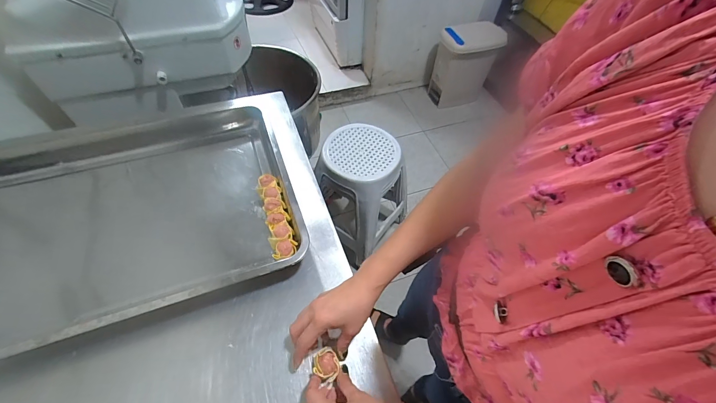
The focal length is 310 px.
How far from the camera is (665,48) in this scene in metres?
0.157

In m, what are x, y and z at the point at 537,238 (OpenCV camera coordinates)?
(0.113, 0.023, 0.195)

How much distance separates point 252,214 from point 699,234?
0.542m

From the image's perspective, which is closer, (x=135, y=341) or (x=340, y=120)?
(x=135, y=341)

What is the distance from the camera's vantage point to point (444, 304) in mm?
384

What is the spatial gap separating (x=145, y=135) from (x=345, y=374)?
0.585 m

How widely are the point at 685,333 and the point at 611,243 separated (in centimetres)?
4.5

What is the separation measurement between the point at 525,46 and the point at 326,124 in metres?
1.198

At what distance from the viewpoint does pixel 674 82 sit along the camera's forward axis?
0.153 metres

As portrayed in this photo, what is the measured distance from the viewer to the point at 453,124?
1871 mm

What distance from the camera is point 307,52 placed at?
2.116 m

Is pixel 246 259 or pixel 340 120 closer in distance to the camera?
pixel 246 259

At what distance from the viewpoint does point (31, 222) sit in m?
0.695

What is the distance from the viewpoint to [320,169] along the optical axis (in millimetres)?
1096

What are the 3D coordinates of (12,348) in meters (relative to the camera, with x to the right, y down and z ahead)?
(-0.412, 0.175, 0.370)

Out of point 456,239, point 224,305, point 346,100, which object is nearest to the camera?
point 456,239

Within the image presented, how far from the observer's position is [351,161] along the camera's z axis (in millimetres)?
1059

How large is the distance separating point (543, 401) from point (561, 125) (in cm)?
17.3

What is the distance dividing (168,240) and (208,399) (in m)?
0.251

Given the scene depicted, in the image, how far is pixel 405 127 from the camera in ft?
6.106

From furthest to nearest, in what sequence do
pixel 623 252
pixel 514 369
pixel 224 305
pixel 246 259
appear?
pixel 246 259 > pixel 224 305 > pixel 514 369 > pixel 623 252

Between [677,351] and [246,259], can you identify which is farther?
[246,259]

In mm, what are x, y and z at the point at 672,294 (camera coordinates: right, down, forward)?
(141, 41, 139)
